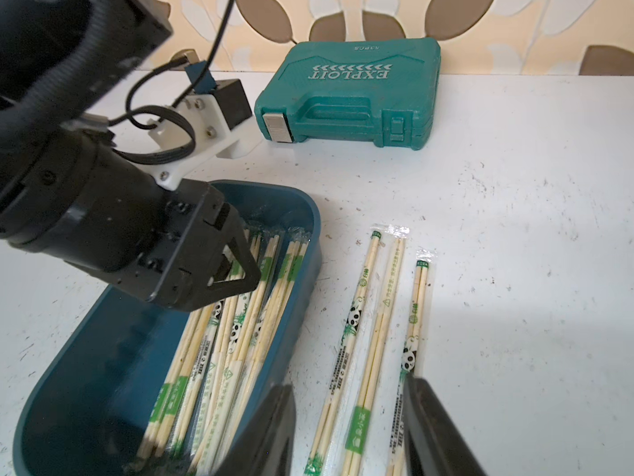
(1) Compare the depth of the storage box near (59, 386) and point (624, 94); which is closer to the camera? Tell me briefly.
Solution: I'd say the storage box near (59, 386).
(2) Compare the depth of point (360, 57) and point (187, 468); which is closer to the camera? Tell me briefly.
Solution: I'd say point (187, 468).
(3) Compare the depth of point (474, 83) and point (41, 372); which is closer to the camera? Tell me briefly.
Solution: I'd say point (41, 372).
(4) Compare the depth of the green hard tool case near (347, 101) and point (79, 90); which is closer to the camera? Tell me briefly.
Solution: I'd say point (79, 90).
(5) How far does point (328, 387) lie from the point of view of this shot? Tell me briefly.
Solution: About 25.2 centimetres from the camera.
